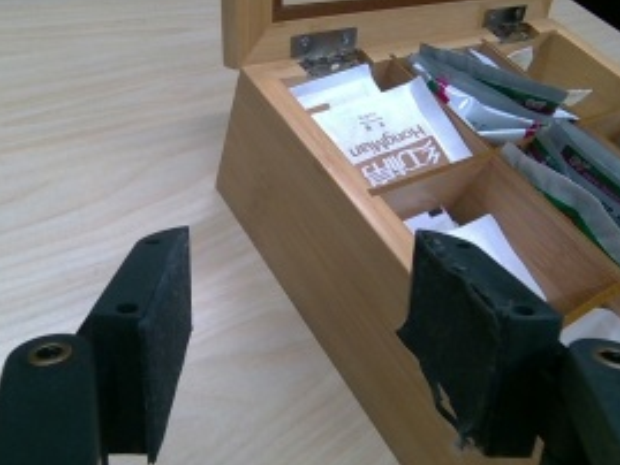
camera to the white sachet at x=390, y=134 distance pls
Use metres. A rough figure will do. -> 0.22 m.
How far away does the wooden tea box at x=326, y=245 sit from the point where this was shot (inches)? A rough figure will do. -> Close to 8 in.
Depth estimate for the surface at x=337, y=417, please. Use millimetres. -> It's roughly 204 mm from the lens.
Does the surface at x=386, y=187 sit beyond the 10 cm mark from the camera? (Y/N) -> Y
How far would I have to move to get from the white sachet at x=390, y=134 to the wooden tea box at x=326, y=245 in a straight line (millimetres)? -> It comes to 60 mm.
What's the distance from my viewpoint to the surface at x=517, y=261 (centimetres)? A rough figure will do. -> It's about 22 cm away.
